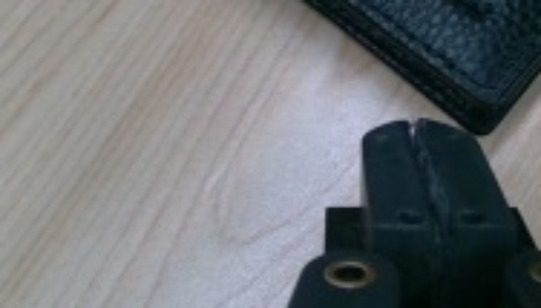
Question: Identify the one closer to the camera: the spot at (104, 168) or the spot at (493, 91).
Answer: The spot at (493, 91).

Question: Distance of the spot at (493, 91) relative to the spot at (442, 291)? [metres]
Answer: 0.051 m.

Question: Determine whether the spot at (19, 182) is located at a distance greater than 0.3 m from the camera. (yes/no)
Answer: No.

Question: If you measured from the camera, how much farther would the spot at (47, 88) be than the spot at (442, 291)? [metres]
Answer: 0.070 m.

